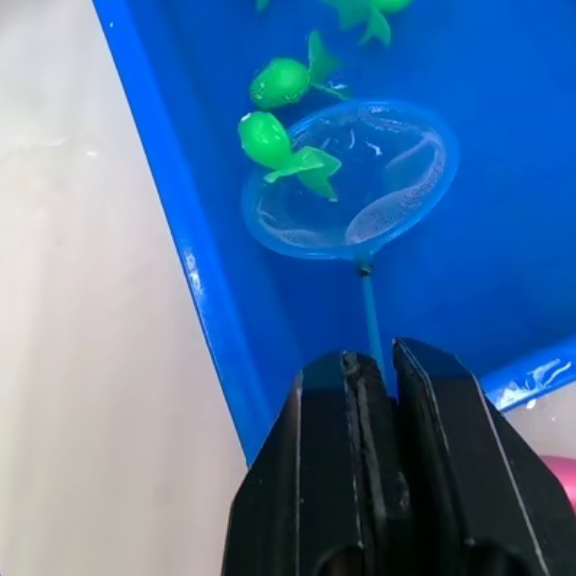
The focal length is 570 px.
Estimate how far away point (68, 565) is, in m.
0.209
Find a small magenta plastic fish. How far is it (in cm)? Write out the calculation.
Location: (285, 78)
Edge pixels: (257, 75), (341, 62)
Size in the image = √((341 − 257)² + (75 − 62)²) = 85 px
Actual size ≈ 3.4 cm
Depth = focal length × actual size / size in the image = 570 × 3.4 / 85 = 22.8 cm
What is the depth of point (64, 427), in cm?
22.2
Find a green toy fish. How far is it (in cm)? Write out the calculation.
Location: (262, 135)
Edge pixels: (239, 127), (335, 193)
Size in the image = √((335 − 239)² + (193 − 127)²) = 116 px
Actual size ≈ 3.9 cm
Depth = focal length × actual size / size in the image = 570 × 3.9 / 116 = 19.2 cm
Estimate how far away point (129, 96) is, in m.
0.155
